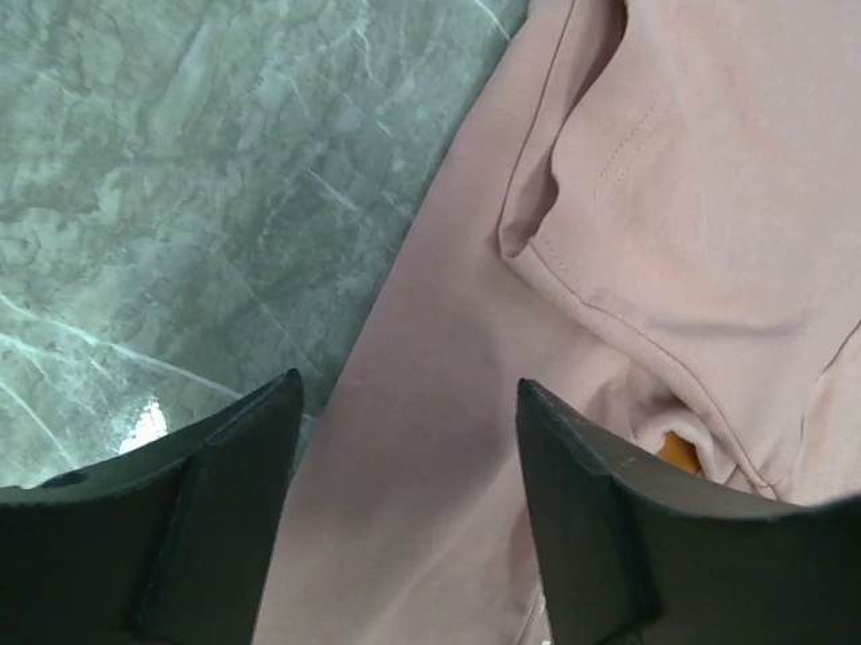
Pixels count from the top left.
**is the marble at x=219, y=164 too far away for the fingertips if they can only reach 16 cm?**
no

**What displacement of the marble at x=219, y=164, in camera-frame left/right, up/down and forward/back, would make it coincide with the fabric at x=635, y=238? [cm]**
12.6 cm right, 1.5 cm down, 3.1 cm forward

